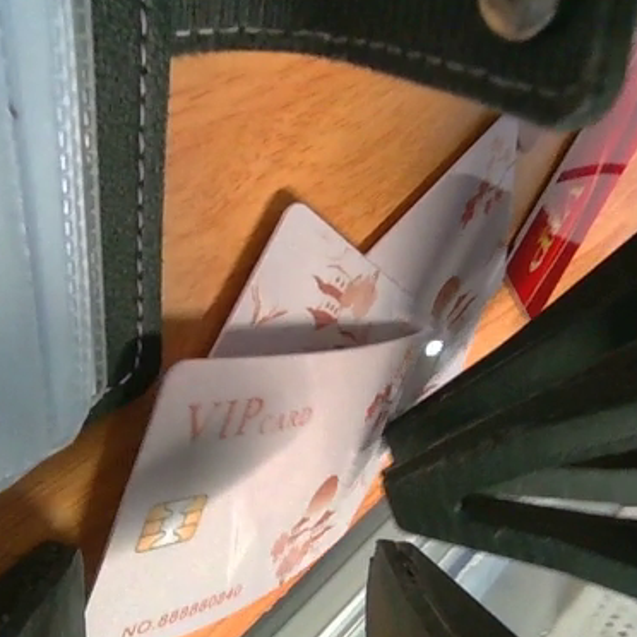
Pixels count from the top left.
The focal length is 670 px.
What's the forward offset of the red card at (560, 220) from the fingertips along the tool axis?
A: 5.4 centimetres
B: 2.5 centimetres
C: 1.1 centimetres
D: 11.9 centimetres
D
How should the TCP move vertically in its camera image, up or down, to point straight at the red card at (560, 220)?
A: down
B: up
B
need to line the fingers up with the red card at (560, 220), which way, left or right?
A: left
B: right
B
